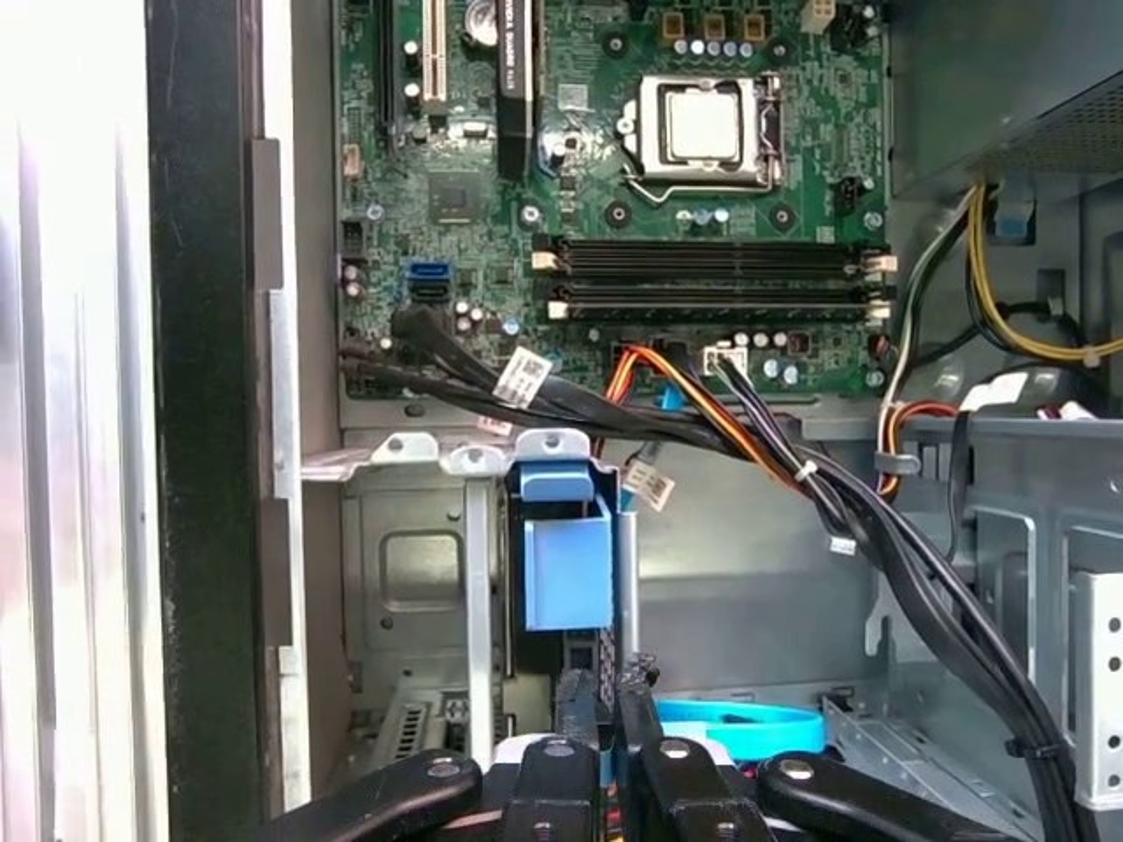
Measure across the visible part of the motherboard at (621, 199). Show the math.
Real size ≈ 24.5 cm
Edge pixels: (341, 199), (885, 199)
Apparent size = 885 - 341 = 544 px
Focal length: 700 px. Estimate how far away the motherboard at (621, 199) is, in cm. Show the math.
Distance = focal length × real size / apparent size = 700 × 24.5 / 544 = 31.5 cm
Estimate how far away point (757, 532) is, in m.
0.34
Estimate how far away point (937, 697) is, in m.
0.29
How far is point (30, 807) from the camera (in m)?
0.30
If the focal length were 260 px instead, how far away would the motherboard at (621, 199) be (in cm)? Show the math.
Distance = focal length × real size / apparent size = 260 × 24.5 / 544 = 11.7 cm
